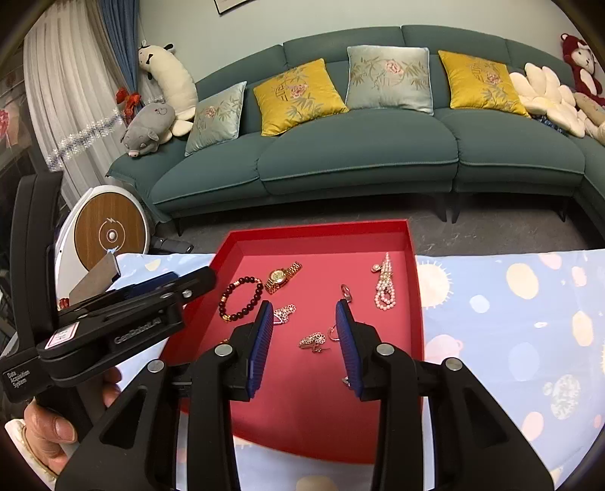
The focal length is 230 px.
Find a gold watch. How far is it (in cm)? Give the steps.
Position in the image: (280, 277)
Opposite edges: (265, 288), (298, 262)
Size in pixels = √((298 - 265)² + (288 - 262)²) = 42 px
Physical size ≈ 5.5 cm
Distance = focal length × physical size / size in pixels = 230 × 5.5 / 42 = 30.1 cm
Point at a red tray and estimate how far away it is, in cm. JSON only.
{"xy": [303, 411], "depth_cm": 16.7}
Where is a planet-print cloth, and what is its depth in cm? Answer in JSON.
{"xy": [473, 317], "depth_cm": 18.1}
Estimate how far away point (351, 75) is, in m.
0.910
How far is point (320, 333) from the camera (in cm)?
22.4
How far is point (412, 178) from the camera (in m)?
0.671
